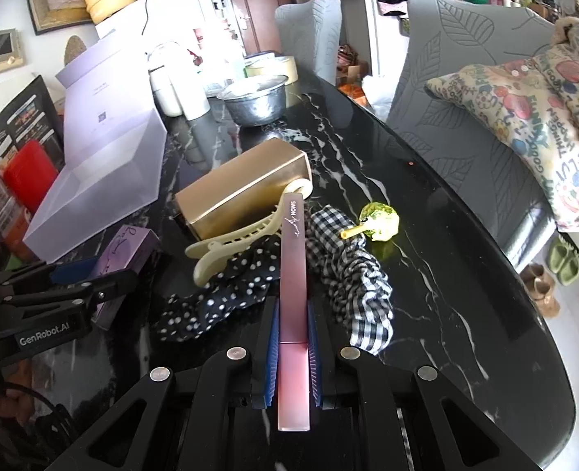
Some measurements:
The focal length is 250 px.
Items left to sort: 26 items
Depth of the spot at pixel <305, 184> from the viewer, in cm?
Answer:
19.7 centimetres
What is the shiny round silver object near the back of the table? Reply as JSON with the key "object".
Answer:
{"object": "metal bowl"}
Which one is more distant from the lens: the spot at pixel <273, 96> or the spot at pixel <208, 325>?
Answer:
the spot at pixel <273, 96>
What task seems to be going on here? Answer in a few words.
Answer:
Picking up a slim pink item
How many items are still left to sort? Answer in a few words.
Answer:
26 items
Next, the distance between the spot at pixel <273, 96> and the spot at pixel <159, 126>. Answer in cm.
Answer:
21.1 centimetres
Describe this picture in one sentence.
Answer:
A gripper reaches over a dark marbled table holding a slim pink item, with scrunchies, a hair clip, a lollipop, boxes and a metal bowl around it and chairs beside the table.
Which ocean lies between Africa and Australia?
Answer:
The Indian Ocean lies between Africa and Australia.
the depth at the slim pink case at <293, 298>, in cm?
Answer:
11.8 centimetres
